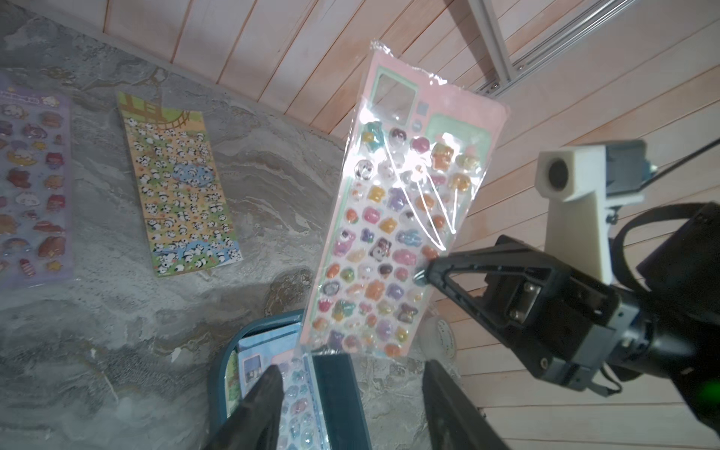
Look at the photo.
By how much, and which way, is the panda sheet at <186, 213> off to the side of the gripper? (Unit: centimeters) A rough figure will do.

21 cm to the left

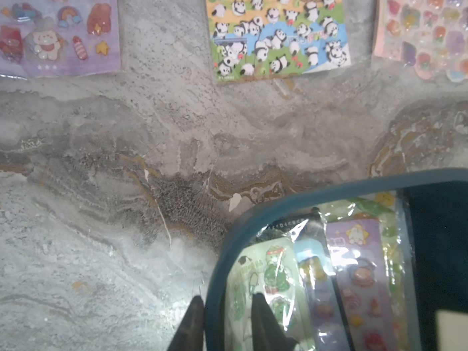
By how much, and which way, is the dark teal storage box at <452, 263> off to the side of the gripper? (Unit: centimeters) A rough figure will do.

13 cm to the right

